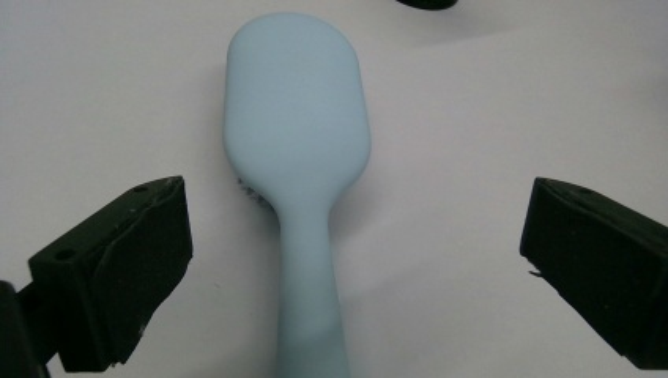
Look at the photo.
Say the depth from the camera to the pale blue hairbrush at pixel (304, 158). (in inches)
About 6.1 in from the camera.
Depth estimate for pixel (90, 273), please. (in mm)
The depth is 59 mm.
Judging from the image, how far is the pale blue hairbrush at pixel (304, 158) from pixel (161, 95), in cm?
Just about 11.1 cm.
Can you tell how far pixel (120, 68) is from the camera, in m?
Pixel (120, 68) sits about 0.210 m away.
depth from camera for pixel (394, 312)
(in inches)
It's 6.3 in away.
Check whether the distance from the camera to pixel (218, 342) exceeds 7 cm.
yes
